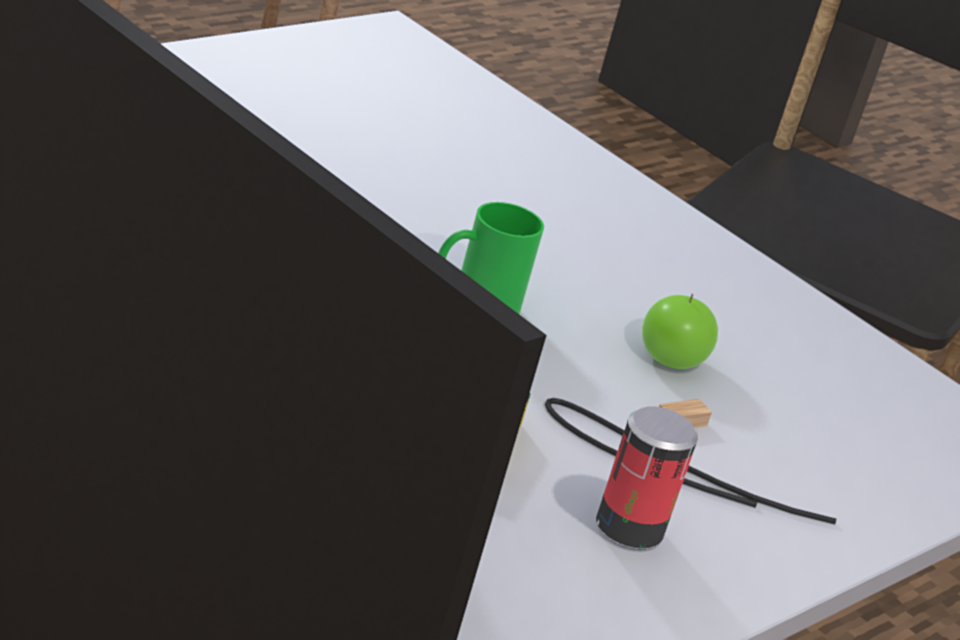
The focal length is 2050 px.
Please work out how wide the can at (646, 477) is. Roughly is fine. Write numbers in words. Answer: Seven centimetres
How far does the can at (646, 477) extend at its longest? Roughly is fine. Write numbers in words. Answer: Thirteen centimetres
What is the depth value of the mug at (501, 250)? Roughly is fine. Write numbers in words. Answer: Two hundred fourteen centimetres
